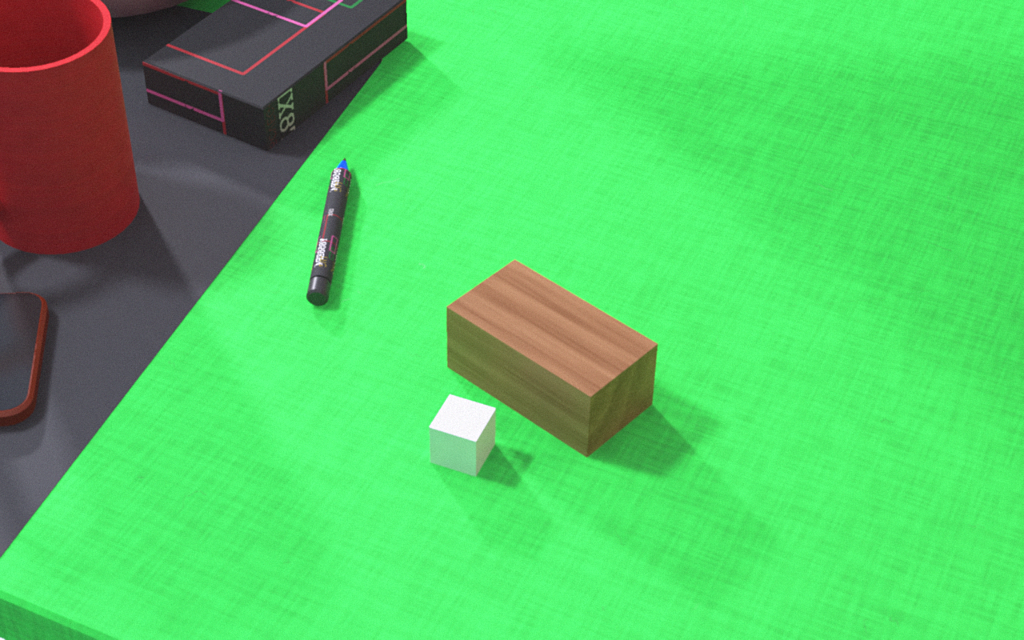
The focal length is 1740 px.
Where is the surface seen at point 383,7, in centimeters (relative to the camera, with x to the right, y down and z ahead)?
(-6.4, -15.6, 86.8)

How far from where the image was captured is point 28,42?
2.497 ft

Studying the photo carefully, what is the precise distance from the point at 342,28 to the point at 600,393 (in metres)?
0.286

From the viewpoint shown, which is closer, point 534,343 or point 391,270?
point 534,343

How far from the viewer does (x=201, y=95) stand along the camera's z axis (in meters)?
0.820

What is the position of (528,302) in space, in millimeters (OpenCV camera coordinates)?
(7, -7, 691)

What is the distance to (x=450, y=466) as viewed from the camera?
0.667 meters

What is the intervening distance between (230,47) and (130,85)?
0.192ft

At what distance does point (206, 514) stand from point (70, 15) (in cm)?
24.2

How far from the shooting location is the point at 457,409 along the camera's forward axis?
0.665 m

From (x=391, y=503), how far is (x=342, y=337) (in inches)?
3.79

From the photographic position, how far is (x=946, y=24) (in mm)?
913

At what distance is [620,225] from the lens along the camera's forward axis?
30.78 inches

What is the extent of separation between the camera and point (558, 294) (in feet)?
2.280

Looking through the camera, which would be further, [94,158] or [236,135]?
[236,135]

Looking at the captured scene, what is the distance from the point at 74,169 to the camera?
73.5 centimetres
